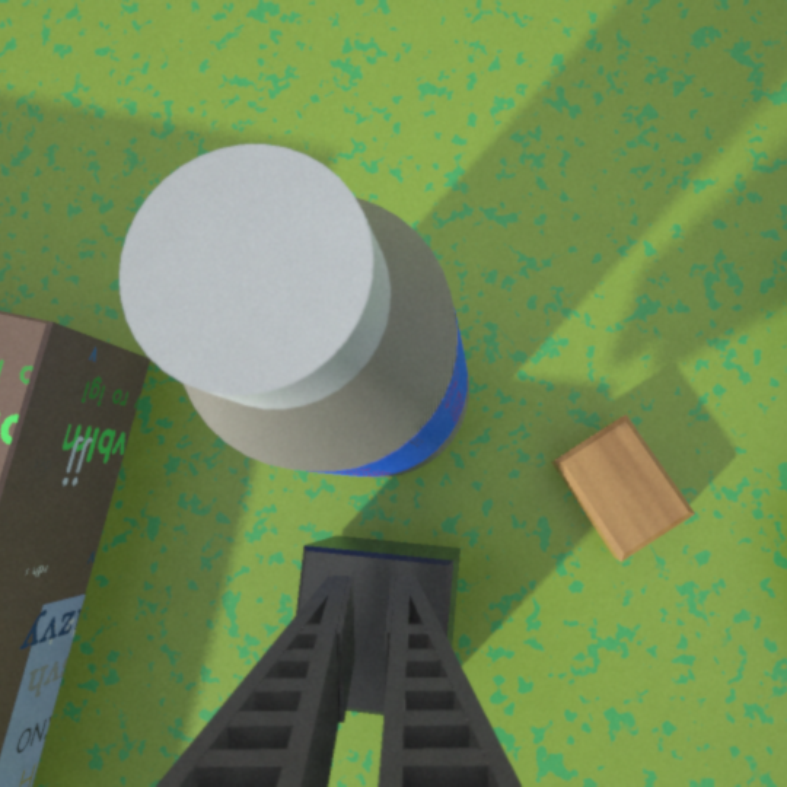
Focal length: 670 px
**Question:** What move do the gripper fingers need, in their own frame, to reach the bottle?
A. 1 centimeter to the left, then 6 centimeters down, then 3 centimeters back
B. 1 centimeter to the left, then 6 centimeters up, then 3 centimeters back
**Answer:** B

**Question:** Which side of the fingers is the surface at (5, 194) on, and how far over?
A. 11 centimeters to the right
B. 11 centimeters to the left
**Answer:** B

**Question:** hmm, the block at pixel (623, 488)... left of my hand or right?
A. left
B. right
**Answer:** B

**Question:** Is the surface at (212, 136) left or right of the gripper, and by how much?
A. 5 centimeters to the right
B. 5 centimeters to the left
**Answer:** B

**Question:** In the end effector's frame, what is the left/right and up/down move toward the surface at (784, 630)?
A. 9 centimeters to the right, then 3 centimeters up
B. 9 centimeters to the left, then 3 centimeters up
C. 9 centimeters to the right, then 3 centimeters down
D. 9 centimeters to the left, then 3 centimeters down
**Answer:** C

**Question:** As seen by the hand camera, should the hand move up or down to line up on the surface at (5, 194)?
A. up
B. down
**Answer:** A

